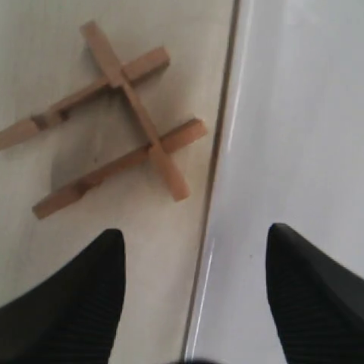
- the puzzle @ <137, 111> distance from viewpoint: 15 centimeters.
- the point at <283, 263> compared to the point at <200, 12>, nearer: The point at <283, 263>.
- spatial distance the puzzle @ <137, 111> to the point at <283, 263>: 9 centimeters.
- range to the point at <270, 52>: 16 centimeters.
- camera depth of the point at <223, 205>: 17 centimeters.
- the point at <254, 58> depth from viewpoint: 16 centimeters.
